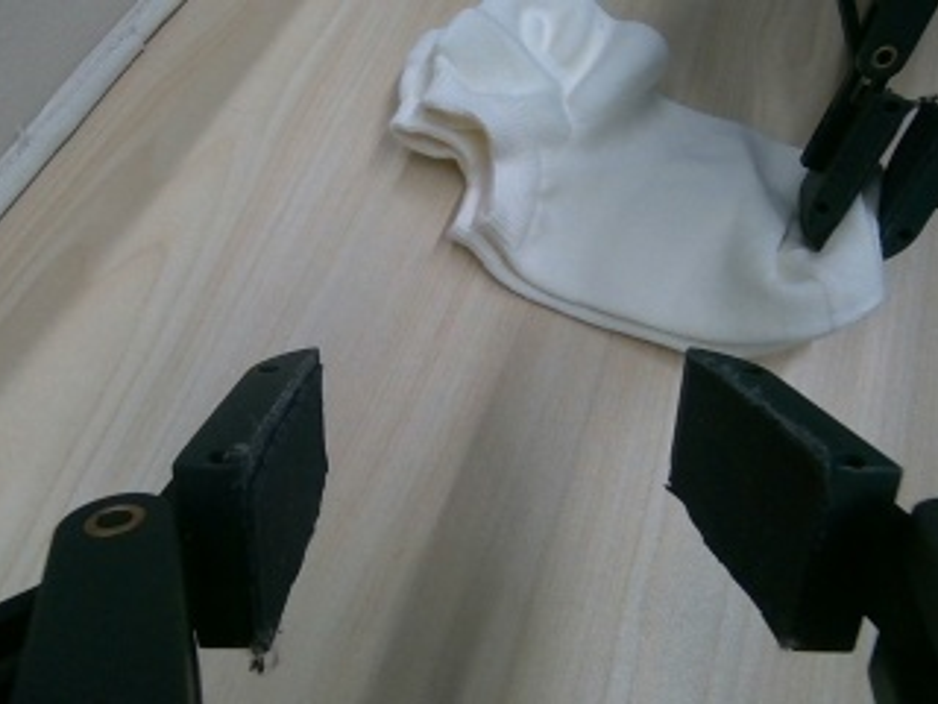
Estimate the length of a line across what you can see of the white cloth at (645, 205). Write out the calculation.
Real size ~ 15.1 cm
Edges: (421, 43), (822, 334)
Apparent size = sqrt((822 - 421)**2 + (334 - 43)**2) = 495 px
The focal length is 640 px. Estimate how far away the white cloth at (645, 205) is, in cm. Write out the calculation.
Distance = focal length * real size / apparent size = 640 * 15.1 / 495 = 19.5 cm
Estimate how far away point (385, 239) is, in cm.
18.9
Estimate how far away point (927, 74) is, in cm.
22.4
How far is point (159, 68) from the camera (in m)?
0.209
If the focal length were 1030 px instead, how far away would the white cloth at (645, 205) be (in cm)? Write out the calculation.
Distance = focal length * real size / apparent size = 1030 * 15.1 / 495 = 31.4 cm
